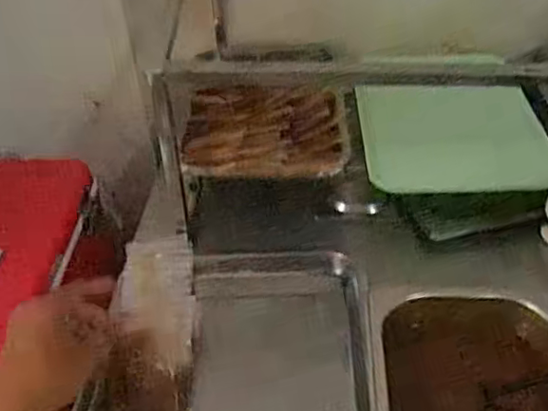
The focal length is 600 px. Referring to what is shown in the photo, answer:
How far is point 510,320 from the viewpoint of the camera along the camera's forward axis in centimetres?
49.4

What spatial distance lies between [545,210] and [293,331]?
1.040 ft

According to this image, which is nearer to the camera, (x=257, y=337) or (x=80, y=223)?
(x=257, y=337)

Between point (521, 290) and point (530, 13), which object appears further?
point (530, 13)

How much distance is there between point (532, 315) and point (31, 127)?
0.676 m

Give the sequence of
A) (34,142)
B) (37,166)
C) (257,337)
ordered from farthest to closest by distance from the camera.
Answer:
(34,142), (37,166), (257,337)

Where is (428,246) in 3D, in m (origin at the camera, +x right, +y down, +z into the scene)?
(0.182, 0.048, 0.705)

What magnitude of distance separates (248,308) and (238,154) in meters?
0.171

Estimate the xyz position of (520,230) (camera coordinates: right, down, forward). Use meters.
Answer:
(0.279, 0.028, 0.677)

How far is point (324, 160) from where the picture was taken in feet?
2.182

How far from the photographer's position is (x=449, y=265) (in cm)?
69.8

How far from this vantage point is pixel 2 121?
0.825 meters

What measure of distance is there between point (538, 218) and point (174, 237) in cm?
40.8

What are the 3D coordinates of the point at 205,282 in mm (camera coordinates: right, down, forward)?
(-72, 82, 642)

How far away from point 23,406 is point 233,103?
1.396 feet

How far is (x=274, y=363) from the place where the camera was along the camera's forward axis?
601 mm

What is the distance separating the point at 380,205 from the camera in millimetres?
742

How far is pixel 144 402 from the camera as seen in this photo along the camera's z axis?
535 millimetres

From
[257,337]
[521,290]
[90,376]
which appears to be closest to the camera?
[90,376]

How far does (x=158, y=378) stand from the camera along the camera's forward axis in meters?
0.545

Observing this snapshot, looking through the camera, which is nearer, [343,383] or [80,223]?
[343,383]

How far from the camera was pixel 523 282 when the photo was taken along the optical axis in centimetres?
67.6

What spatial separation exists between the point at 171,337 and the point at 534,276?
0.405 metres
